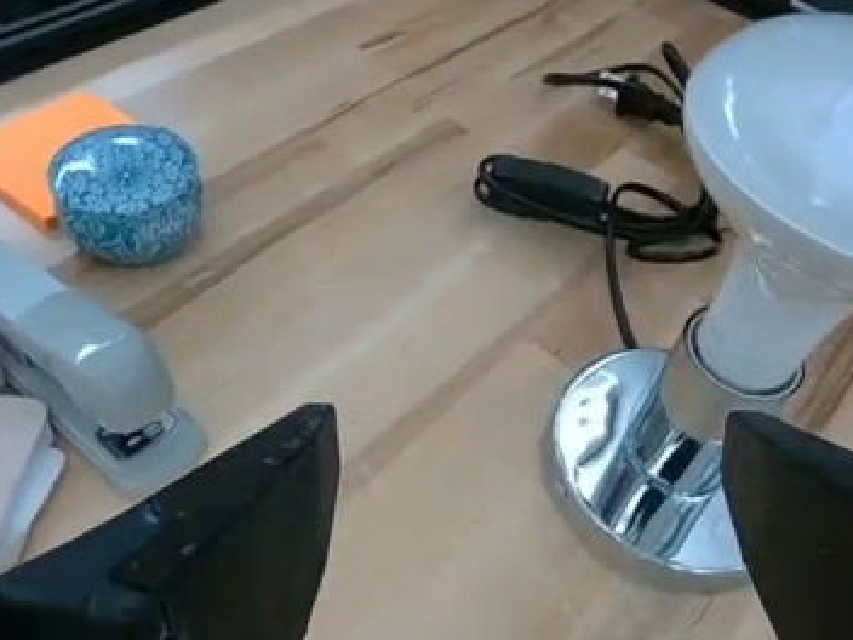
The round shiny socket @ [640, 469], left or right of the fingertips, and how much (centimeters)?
right by 6.4 centimeters
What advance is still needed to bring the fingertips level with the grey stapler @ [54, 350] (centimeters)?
about 13.4 centimeters
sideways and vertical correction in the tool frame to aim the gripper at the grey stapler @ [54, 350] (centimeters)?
left by 13.4 centimeters, down by 4.3 centimeters
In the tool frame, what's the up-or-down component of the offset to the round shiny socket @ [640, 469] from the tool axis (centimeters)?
down by 9.9 centimeters
